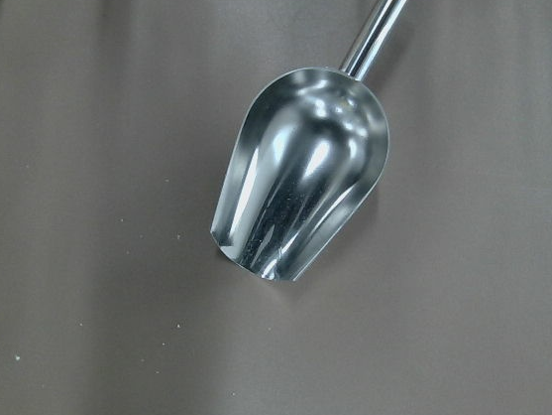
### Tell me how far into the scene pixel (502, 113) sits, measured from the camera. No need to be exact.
The estimated depth of pixel (502, 113) from the camera is 33 centimeters.

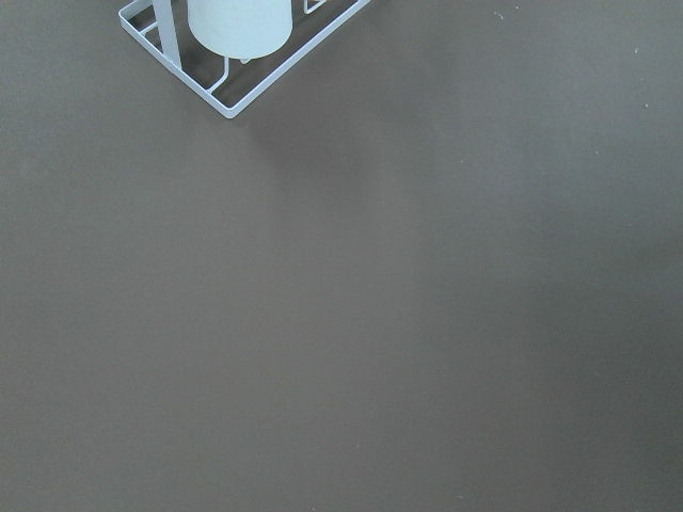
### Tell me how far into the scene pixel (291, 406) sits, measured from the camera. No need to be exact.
The estimated depth of pixel (291, 406) from the camera is 37 centimeters.

